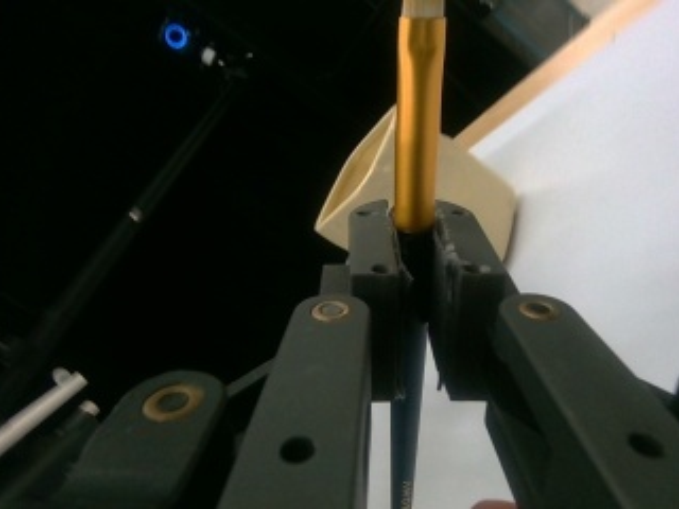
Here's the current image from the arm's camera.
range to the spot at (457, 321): 8.3cm.
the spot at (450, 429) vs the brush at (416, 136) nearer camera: The brush at (416, 136).
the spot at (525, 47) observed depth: 145.1cm.
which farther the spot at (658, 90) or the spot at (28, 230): The spot at (28, 230).
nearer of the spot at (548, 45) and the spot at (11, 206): The spot at (11, 206).
